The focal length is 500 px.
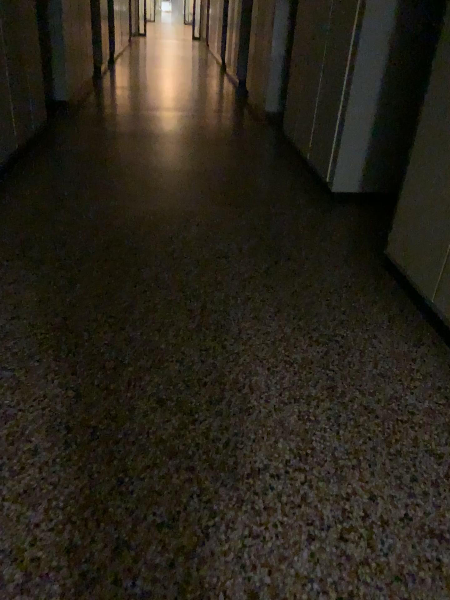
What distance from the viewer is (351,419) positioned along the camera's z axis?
1.91 metres

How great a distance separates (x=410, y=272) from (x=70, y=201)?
96.3 inches

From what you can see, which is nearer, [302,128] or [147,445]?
[147,445]

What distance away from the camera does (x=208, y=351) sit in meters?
2.24

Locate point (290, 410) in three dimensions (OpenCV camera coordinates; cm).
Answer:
(26, 45, 194)

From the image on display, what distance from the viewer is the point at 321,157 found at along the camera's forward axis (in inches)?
166

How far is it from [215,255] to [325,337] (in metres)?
0.98

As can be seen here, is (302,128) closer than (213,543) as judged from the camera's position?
No

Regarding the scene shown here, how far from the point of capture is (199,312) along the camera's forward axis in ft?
8.24

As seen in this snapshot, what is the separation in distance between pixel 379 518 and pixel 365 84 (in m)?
3.06

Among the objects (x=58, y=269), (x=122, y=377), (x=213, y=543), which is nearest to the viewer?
(x=213, y=543)

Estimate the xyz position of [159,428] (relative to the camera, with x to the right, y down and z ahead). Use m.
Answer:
(-0.23, 0.49, 1.81)

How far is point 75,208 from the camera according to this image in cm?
361

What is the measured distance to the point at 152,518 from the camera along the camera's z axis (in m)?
1.49

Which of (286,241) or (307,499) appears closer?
(307,499)

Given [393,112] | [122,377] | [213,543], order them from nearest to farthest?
[213,543] → [122,377] → [393,112]

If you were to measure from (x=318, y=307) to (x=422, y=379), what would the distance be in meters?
0.66

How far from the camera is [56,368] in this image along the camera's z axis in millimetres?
2068

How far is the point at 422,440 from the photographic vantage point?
184 cm

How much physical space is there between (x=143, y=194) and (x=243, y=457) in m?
2.71

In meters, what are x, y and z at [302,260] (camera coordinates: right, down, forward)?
(0.49, -0.21, 3.10)

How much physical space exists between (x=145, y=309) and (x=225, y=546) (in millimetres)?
1308

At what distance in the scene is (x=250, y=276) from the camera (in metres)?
2.86
